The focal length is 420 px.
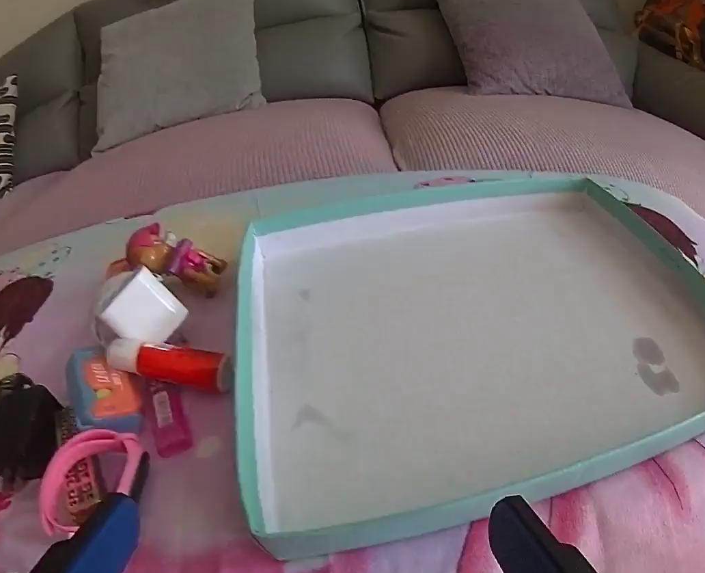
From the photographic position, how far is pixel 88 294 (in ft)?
1.015

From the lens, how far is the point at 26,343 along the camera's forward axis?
269 millimetres

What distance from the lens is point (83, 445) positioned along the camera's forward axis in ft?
0.544

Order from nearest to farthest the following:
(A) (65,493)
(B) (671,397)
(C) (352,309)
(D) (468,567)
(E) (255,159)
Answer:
(D) (468,567), (A) (65,493), (B) (671,397), (C) (352,309), (E) (255,159)

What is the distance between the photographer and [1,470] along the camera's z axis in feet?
0.524

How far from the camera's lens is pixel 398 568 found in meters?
0.131

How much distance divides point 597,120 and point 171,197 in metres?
0.701

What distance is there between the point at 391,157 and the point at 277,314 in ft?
1.291

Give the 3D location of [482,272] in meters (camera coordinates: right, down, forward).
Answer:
(0.086, -0.011, 0.269)

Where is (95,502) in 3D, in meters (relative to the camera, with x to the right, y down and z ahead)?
(-0.119, 0.095, 0.148)

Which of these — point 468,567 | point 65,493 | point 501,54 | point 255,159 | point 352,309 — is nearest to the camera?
point 468,567

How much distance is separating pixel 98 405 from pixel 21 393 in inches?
2.51

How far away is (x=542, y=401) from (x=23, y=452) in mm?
272

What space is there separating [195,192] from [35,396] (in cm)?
34.8

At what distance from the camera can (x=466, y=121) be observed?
583 mm

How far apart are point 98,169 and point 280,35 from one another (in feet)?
1.737

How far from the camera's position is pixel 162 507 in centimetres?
15.8

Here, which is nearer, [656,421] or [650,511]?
[650,511]

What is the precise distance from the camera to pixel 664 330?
21.1cm

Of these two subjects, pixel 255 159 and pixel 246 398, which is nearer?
pixel 246 398

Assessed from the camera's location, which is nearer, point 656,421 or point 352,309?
point 656,421

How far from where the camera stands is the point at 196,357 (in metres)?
0.208

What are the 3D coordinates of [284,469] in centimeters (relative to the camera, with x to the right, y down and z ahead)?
(-2.9, 8.0, 17.1)
